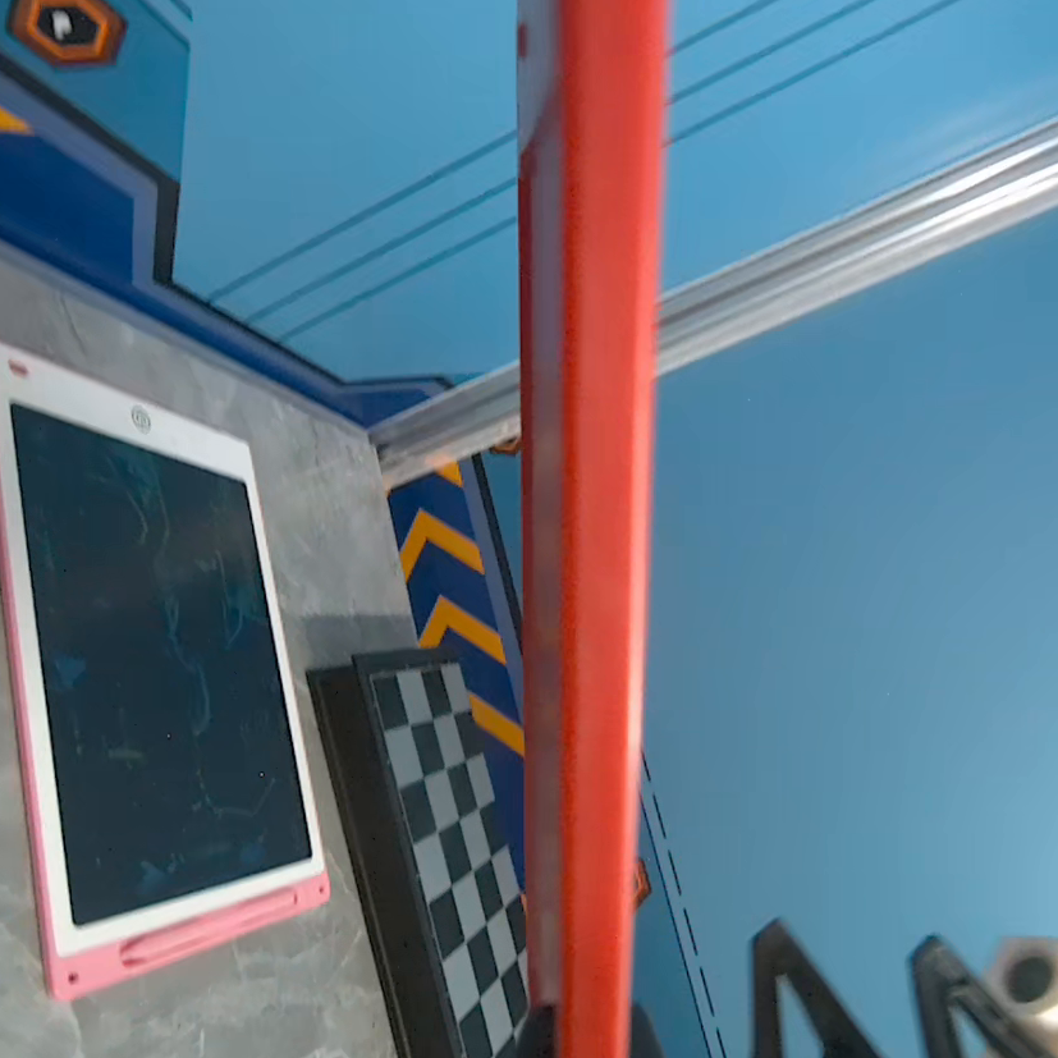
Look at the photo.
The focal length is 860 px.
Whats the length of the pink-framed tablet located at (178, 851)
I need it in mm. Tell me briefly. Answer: Looks like 284 mm.
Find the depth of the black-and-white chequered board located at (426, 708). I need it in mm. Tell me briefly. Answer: 638 mm from the camera.
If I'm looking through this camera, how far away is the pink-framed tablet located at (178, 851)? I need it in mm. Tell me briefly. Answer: Around 425 mm.
